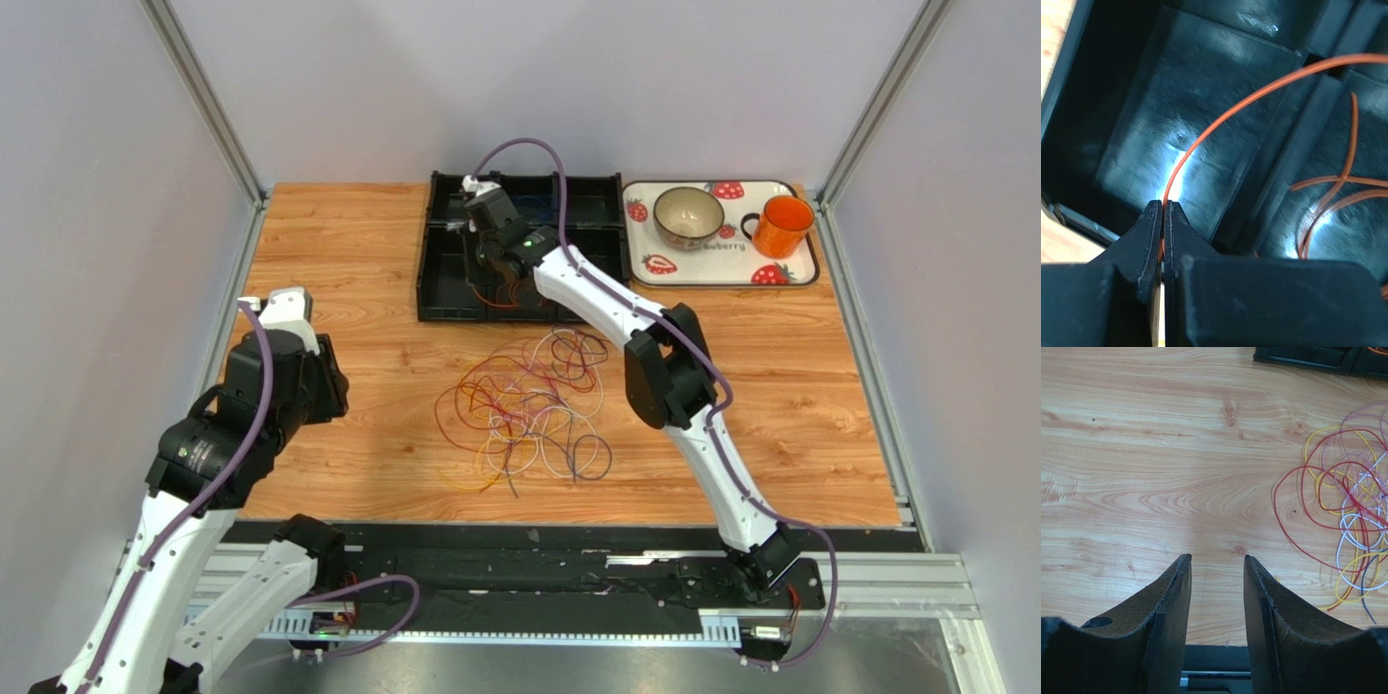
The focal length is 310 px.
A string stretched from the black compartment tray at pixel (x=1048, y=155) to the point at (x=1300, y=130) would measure 133 mm.
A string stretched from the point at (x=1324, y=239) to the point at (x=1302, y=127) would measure 105 mm.
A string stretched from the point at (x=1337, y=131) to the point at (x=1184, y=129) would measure 97 mm.
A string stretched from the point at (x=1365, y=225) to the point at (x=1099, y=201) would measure 180 mm.
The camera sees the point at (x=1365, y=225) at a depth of 211 mm.
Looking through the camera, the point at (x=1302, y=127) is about 136 mm away.
